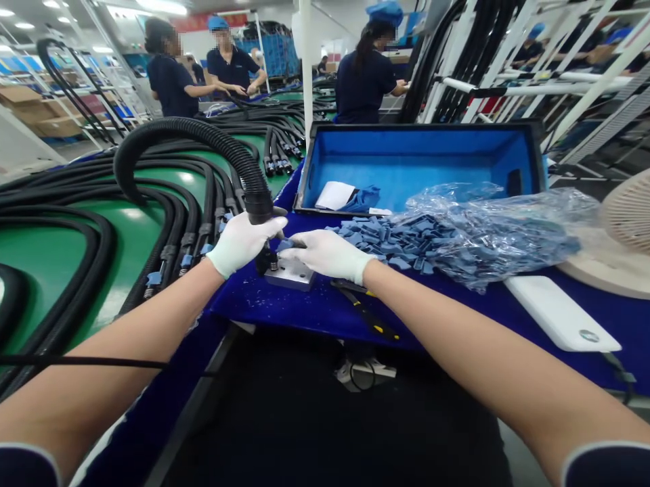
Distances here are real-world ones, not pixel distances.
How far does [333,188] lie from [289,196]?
16.4cm

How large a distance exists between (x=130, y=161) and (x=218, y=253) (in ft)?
1.119

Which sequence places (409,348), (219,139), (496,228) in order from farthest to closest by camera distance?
(496,228), (409,348), (219,139)

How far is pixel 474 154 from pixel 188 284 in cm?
103.0

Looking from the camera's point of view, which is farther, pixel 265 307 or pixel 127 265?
pixel 127 265

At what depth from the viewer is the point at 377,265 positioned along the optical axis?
0.953ft

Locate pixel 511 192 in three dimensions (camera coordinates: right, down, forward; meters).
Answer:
(0.550, -0.202, 0.698)

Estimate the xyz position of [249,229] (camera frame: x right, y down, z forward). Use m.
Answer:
(-0.116, -0.029, 0.312)

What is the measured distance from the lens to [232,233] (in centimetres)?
30.6

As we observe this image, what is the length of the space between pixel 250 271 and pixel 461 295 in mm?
429

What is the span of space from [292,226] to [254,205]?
0.232 metres

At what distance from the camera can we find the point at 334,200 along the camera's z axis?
2.512 feet

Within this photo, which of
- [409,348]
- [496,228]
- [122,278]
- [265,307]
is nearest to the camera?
[409,348]

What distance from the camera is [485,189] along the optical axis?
2.431ft

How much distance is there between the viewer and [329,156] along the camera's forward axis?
32.33 inches

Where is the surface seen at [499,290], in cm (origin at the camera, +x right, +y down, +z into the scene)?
(32.4, 11.8, 43.9)

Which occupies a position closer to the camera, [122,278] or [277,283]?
[277,283]

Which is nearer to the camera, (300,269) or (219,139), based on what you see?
(219,139)

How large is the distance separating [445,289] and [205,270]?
0.447 meters

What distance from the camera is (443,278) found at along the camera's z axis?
45.6cm

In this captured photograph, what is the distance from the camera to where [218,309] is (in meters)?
0.382

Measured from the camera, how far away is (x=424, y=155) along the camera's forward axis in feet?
2.657

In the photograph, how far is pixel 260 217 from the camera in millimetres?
321
